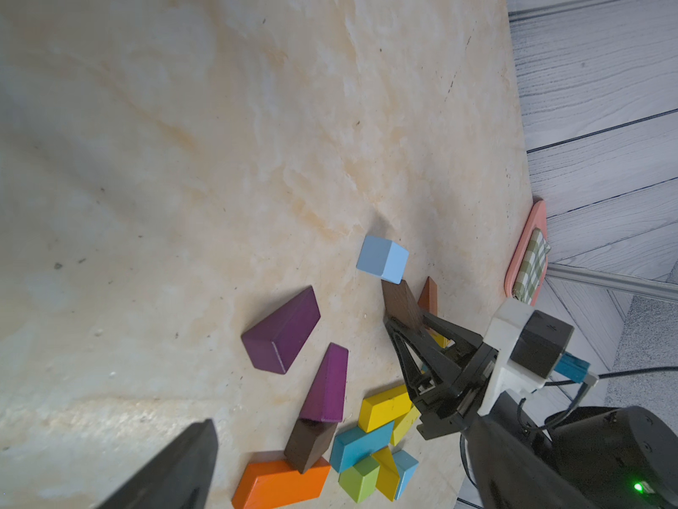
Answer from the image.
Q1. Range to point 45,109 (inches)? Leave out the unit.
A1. 4.3

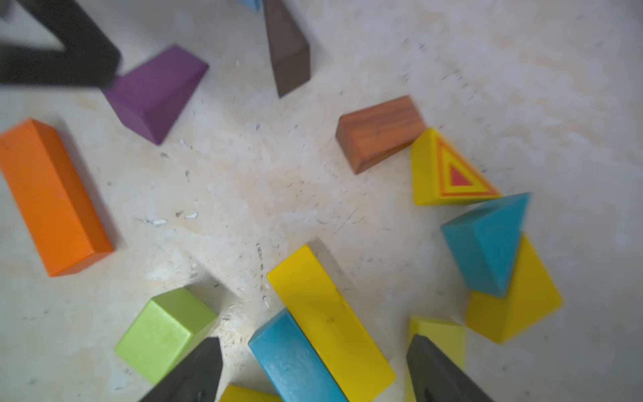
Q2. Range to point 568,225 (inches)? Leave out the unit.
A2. 5.9

